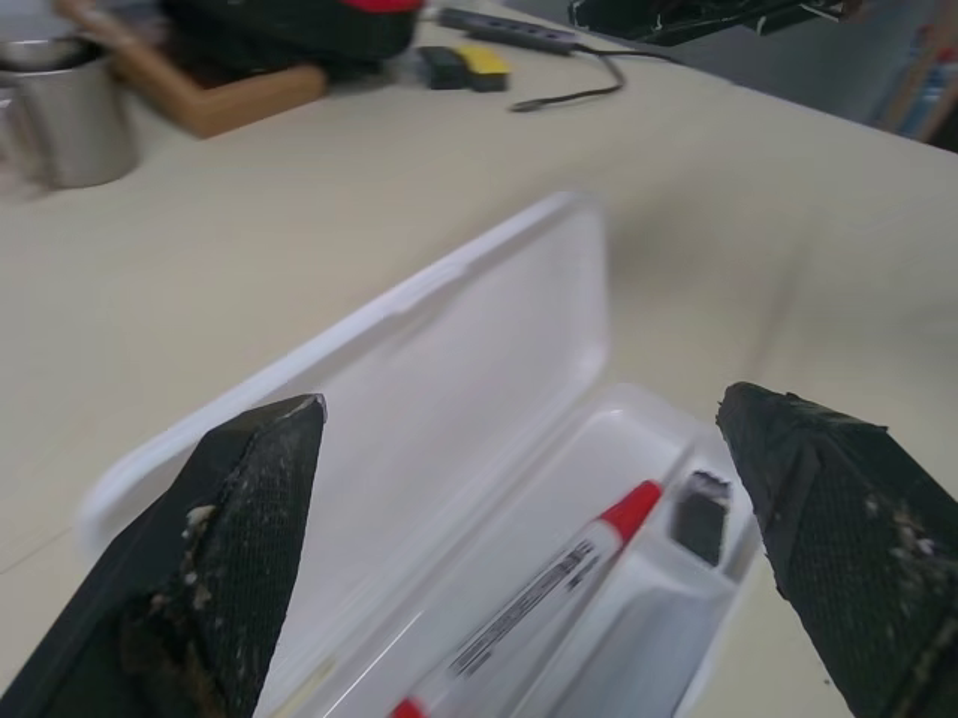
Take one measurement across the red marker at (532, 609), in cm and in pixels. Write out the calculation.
Physical size ≈ 1.3 cm
Edges: (518, 594), (545, 622)
Size in the image = √((545 - 518)² + (622 - 594)²) = 39 px
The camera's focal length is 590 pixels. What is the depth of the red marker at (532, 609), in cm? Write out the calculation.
Distance from the camera = focal length × physical size / size in the image = 590 × 1.3 / 39 = 19.7 cm
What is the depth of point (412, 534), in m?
0.213
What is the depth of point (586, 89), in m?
0.571
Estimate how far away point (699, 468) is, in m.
0.255
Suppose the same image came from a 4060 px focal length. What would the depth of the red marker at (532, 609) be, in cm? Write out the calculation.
Distance from the camera = focal length × physical size / size in the image = 4060 × 1.3 / 39 = 135.3 cm
